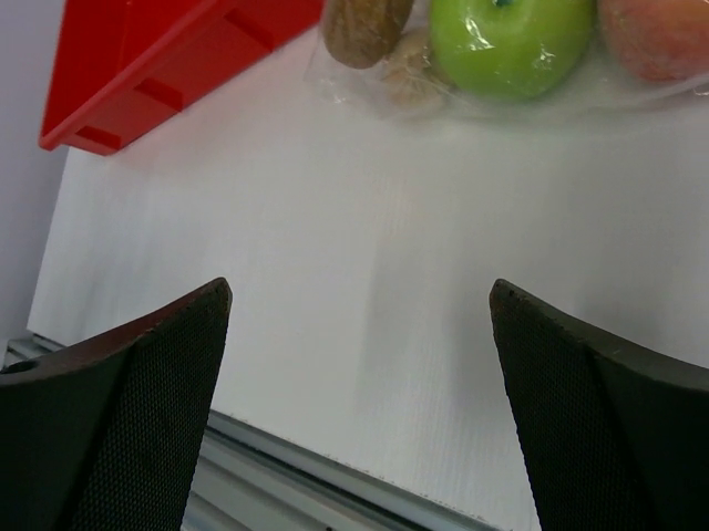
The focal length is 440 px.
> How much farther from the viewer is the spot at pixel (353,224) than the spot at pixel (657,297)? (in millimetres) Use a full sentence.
Compared with the spot at pixel (657,297), the spot at pixel (353,224) is farther from the lens by 124 mm.
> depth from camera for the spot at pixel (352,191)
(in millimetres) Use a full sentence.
From the lens, the spot at pixel (352,191) is about 324 mm away.
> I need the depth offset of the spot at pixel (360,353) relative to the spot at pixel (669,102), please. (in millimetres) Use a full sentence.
From the camera, the spot at pixel (360,353) is more distant than the spot at pixel (669,102) by 82 mm.
